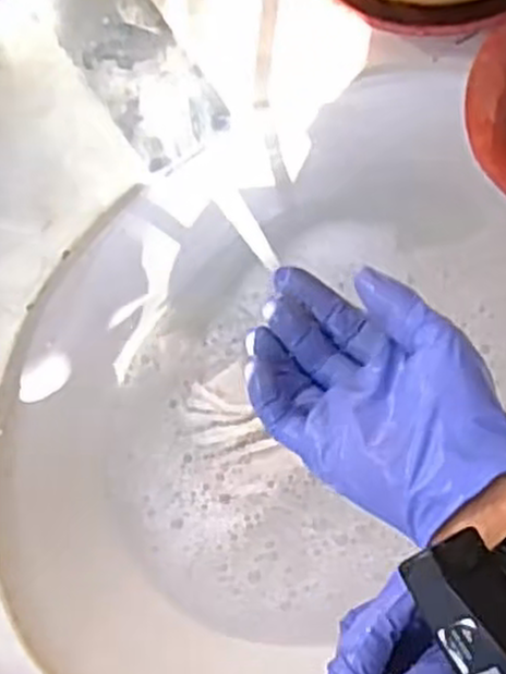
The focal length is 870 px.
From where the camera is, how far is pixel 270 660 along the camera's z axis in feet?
1.785

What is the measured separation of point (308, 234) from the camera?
602mm

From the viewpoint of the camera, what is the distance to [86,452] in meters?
0.593

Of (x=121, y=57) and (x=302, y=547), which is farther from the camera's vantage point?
(x=302, y=547)

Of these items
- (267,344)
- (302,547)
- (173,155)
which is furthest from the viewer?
(302,547)

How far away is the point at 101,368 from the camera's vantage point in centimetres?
59.6

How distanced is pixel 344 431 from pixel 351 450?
12 millimetres

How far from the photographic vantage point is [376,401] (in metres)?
0.406

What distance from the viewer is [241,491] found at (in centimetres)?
58.4

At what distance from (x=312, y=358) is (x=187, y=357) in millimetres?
173

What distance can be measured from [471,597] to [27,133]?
1.225ft

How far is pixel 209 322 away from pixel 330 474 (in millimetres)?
233

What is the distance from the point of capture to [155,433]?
23.72 inches

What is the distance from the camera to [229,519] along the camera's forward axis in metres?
0.581

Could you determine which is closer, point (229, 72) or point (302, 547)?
point (229, 72)

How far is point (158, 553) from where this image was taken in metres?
0.588

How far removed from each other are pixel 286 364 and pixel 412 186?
0.658ft

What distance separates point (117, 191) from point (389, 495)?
249 millimetres

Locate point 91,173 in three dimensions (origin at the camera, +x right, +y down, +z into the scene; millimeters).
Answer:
(-92, -93, 519)

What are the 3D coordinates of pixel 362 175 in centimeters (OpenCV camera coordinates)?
(7.4, -10.7, 59.3)

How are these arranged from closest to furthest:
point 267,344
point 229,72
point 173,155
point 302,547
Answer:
point 173,155 → point 267,344 → point 229,72 → point 302,547

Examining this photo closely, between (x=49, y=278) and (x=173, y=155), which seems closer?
(x=173, y=155)

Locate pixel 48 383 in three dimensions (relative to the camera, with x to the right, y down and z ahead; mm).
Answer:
(-125, 29, 543)
